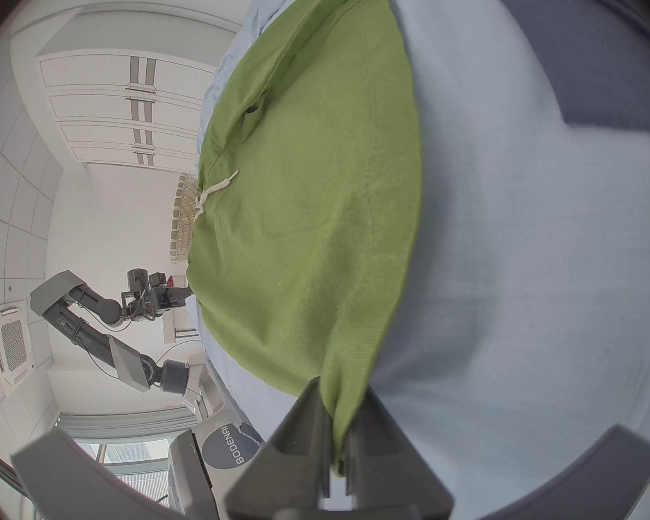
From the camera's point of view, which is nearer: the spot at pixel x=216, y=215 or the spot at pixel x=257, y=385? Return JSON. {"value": "spot at pixel x=257, y=385"}
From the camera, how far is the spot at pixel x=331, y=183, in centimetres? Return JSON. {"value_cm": 10.2}
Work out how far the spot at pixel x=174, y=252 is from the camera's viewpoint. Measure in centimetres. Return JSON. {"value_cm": 46.4}
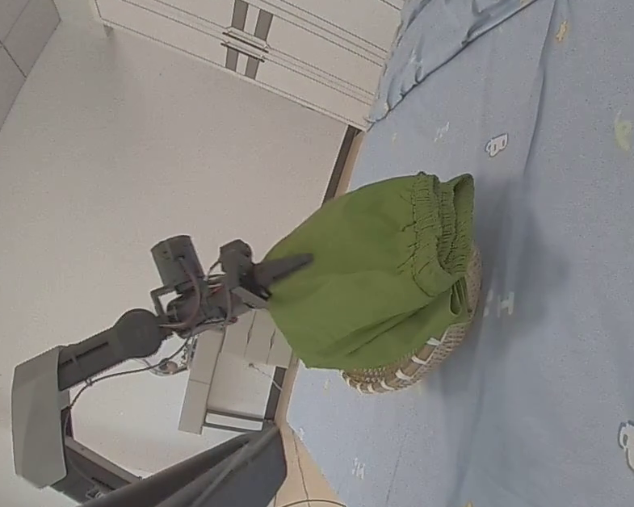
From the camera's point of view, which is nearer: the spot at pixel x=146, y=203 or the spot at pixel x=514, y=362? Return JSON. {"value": "spot at pixel x=514, y=362"}
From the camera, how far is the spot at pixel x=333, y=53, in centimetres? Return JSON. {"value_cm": 191.6}
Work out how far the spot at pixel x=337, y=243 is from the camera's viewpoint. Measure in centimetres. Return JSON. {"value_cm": 50.8}
